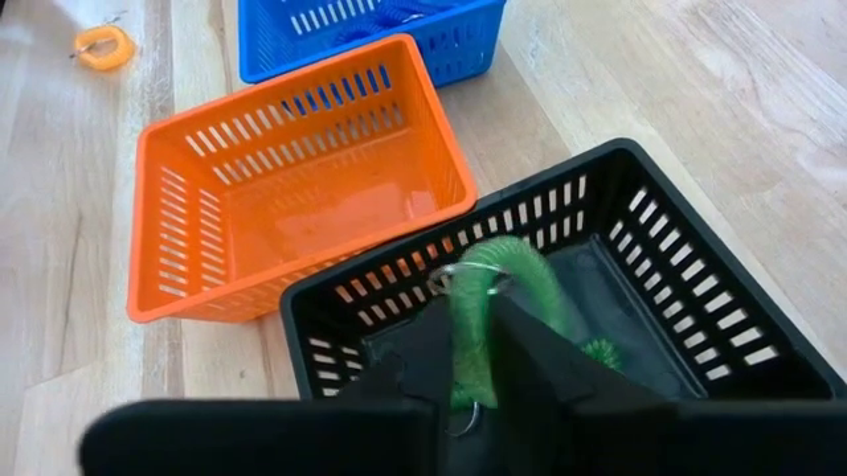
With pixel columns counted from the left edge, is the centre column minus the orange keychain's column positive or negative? positive
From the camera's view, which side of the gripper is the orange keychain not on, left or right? right
